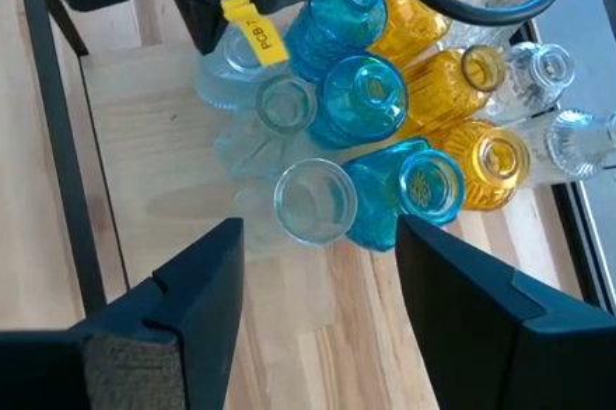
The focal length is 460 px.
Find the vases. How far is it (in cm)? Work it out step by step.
Location: (384, 116)
Opposite edges: (351, 146), (371, 57)
Size in the image = √((371 - 351)² + (146 - 57)²) = 91 px
True size ≈ 6.5 cm
Distance = focal length × true size / size in the image = 460 × 6.5 / 91 = 32.9 cm
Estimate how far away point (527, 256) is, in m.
0.48
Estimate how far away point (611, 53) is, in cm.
166.5
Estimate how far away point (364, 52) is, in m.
0.34
